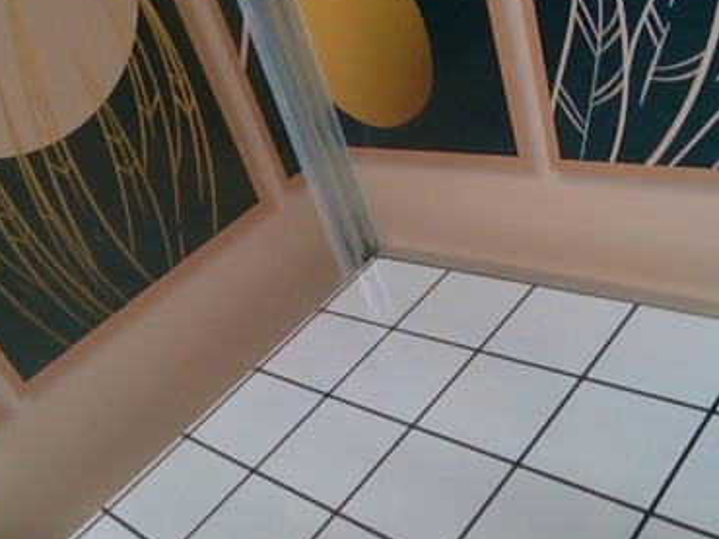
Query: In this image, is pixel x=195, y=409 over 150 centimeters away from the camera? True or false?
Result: false
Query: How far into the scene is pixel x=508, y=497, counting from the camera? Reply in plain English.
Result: The range from the camera to pixel x=508, y=497 is 54.1 centimeters.
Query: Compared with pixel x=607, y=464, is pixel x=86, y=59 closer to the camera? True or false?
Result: false
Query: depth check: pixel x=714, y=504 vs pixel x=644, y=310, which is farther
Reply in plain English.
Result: Between pixel x=714, y=504 and pixel x=644, y=310, the one lying at greater depth is pixel x=644, y=310.
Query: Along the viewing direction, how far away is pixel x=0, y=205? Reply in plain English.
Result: Pixel x=0, y=205 has a depth from the camera of 63.2 centimeters.
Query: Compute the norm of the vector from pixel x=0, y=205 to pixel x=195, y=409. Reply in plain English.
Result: From pixel x=0, y=205 to pixel x=195, y=409 it is 25.8 centimeters.
